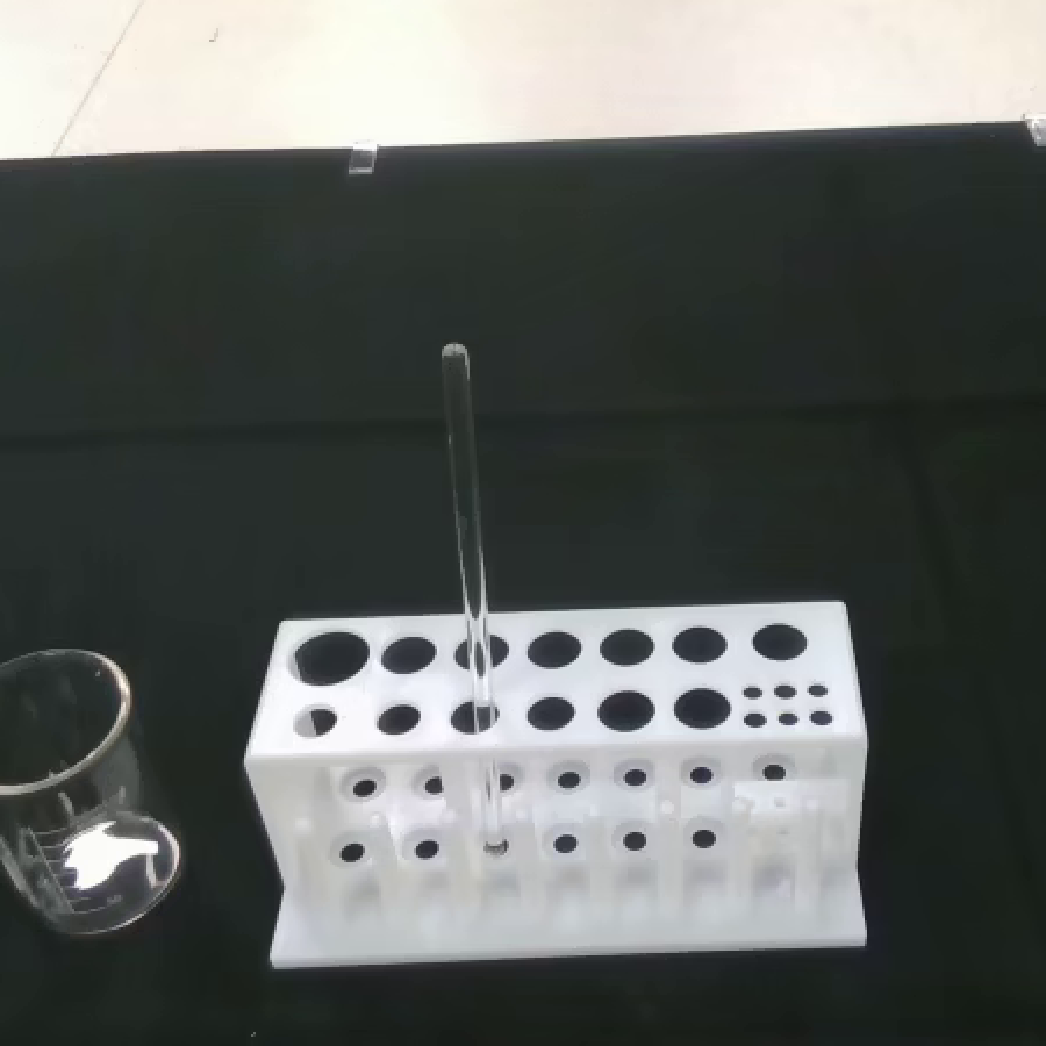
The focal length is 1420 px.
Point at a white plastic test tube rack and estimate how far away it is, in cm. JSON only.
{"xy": [677, 749], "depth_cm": 52.0}
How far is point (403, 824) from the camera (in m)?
0.554
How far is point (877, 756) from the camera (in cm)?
62.3
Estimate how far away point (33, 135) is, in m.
2.558
